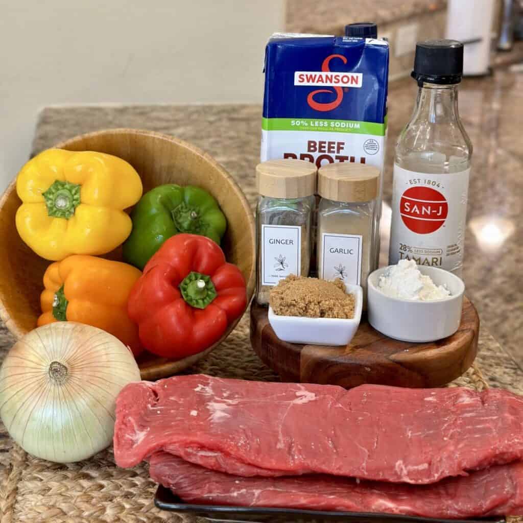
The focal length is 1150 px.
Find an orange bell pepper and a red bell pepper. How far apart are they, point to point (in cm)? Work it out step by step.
Orange bell pepper: at (91, 295), depth ≈ 85.5 cm
Red bell pepper: at (186, 296), depth ≈ 84.6 cm
Gap across the image ≈ 7.1 cm
Depth gap = 85.5 − 84.6 = 0.9 cm
Total distance = √(gap across the image² + depth gap²) = √(7.1² + 0.9²) = 7.2 cm
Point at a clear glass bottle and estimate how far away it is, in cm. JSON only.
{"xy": [432, 166], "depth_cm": 84.1}
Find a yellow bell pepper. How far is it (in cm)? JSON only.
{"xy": [75, 202], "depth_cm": 89.0}
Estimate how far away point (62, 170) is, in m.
0.89
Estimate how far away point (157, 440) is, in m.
0.71
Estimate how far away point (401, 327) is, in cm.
80.9
